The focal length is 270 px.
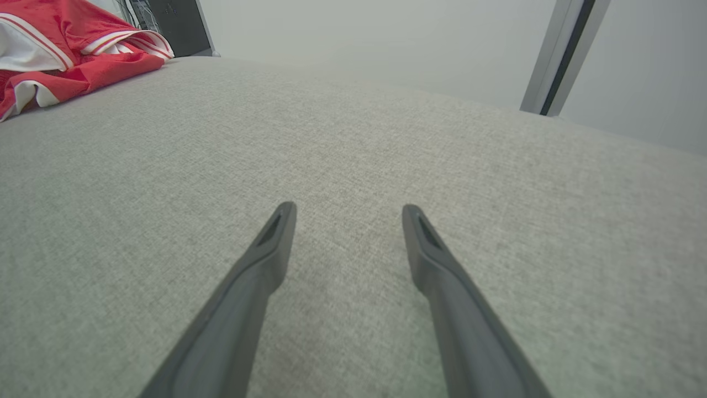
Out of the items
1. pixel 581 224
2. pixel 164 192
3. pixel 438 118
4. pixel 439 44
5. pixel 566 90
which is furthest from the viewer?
pixel 439 44

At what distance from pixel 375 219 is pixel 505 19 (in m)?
0.484

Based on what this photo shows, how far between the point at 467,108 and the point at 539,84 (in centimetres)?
32.9

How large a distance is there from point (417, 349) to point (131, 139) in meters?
0.244

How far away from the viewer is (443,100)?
252 mm

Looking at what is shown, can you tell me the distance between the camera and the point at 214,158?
0.175m

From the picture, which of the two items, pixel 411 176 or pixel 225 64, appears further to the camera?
pixel 225 64

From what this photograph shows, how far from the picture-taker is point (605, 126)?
43.2 centimetres

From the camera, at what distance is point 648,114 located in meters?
0.388

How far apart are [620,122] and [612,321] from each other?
1.651 feet

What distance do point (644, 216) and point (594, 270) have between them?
55mm

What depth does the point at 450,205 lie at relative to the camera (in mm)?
134

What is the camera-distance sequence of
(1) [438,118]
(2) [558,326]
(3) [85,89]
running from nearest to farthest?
(2) [558,326] → (1) [438,118] → (3) [85,89]

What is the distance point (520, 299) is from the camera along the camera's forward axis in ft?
0.315

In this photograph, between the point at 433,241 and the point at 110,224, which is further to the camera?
the point at 110,224

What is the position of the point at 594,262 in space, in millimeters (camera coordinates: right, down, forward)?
(99, 27, 106)

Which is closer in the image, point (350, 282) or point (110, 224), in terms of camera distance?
point (350, 282)

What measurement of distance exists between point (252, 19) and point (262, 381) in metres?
0.906

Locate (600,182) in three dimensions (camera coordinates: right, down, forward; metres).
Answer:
(0.141, -0.008, 0.147)

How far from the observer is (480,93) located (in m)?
0.508

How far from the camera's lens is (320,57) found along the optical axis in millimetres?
683

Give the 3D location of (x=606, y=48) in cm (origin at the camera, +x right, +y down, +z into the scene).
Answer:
(38.1, -22.0, 38.1)

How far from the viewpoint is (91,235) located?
0.429ft
